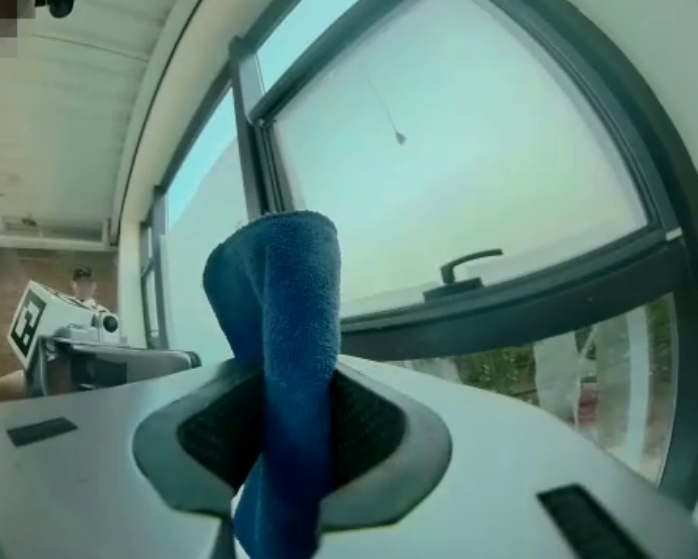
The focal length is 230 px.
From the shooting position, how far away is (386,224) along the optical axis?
56.2 cm

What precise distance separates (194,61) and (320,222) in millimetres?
1691

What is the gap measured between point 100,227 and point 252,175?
3882mm

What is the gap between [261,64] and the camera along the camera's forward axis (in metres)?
0.806

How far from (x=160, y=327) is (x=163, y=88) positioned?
194.5 cm

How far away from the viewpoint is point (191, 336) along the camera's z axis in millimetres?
1415

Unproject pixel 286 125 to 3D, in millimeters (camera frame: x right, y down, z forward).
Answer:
(-212, -561, 722)

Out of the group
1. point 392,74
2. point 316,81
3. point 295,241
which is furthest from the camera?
point 316,81

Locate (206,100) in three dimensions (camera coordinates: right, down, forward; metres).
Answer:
(-0.931, -1.214, 1.121)

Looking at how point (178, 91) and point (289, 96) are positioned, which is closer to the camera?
point (289, 96)

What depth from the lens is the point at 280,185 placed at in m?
0.720

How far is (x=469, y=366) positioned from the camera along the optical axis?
53.9 cm

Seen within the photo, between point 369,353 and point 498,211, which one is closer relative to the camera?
point 498,211

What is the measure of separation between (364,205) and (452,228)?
0.223 meters

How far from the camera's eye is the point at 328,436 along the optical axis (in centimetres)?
9.1

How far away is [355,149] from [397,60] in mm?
277

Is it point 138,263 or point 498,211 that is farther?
point 138,263

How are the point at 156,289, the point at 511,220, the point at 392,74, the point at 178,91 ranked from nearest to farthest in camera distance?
the point at 511,220
the point at 392,74
the point at 178,91
the point at 156,289

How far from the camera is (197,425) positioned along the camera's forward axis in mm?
56

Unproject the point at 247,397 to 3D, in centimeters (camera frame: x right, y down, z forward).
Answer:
(-3.6, 4.6, 8.1)

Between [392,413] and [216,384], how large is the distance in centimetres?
5.9

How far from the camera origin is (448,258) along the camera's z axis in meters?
0.487

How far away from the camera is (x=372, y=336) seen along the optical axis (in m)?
0.551
